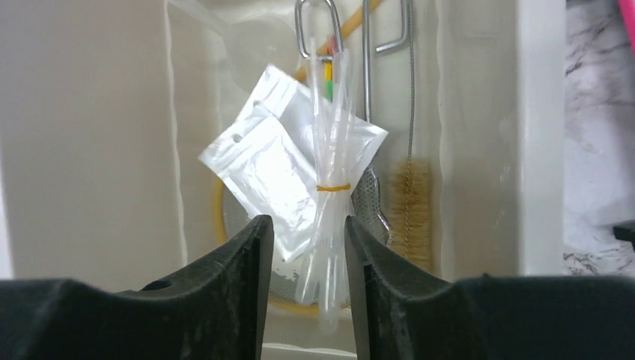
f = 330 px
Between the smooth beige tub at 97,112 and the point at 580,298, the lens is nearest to the point at 580,298.
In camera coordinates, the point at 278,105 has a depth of twenty-two centimetres.
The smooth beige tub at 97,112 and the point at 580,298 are twenty-one centimetres apart.
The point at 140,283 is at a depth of twenty centimetres.
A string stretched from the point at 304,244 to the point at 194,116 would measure thirteen centimetres.
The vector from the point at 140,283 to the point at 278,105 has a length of fourteen centimetres.
